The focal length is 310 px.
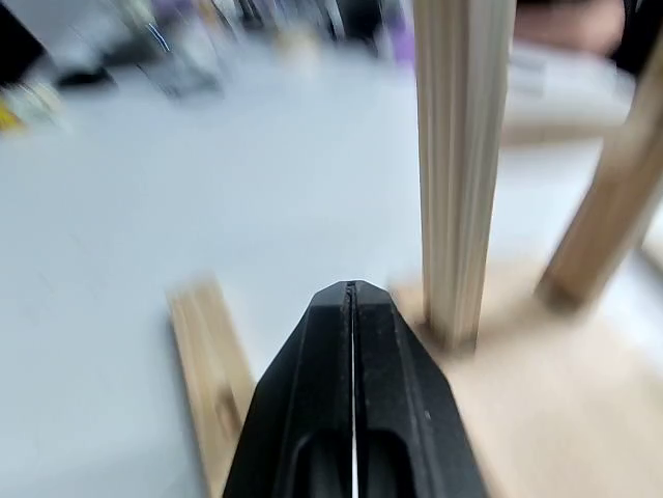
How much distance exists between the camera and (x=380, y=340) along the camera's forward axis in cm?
6.6

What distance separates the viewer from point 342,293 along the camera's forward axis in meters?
0.082

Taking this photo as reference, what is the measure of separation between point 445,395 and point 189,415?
195mm

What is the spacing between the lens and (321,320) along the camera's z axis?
0.071 m

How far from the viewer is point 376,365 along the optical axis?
0.200ft

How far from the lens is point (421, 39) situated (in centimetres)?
9.5

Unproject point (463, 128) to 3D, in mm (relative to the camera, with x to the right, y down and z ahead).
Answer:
(39, -45, 101)

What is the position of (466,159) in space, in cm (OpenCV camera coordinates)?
(4.1, -3.7, 10.6)

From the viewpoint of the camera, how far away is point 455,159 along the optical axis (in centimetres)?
10.6

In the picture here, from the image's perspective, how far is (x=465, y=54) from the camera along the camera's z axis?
0.089 meters

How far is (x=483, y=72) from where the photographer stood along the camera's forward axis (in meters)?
0.092

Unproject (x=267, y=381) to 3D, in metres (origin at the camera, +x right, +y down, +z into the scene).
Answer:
(-0.015, 0.022, 0.062)

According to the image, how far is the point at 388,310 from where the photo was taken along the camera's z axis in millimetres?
74
